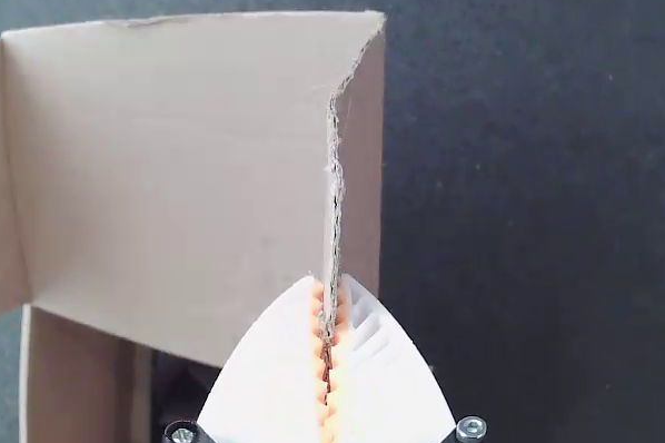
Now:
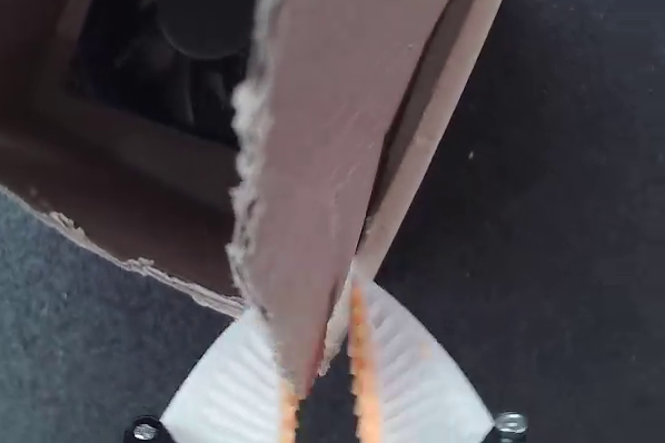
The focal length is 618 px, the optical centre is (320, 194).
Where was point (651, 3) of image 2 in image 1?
[570, 377]
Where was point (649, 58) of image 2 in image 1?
[567, 422]
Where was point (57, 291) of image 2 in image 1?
out of view
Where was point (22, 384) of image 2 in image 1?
out of view
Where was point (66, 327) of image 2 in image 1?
out of view
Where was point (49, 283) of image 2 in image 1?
out of view
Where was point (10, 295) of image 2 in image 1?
out of view
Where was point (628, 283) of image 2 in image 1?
out of view
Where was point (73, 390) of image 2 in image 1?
out of view
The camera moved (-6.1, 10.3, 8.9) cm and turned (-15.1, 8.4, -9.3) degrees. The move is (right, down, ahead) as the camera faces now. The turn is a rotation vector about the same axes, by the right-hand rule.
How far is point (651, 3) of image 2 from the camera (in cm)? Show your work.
Same point in image 1: (570, 377)
Lens distortion: too large to triangulate
Depth ≈ 19.3 cm
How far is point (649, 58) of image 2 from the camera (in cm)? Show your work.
Same point in image 1: (567, 422)
Lens distortion: too large to triangulate
Depth ≈ 19.5 cm
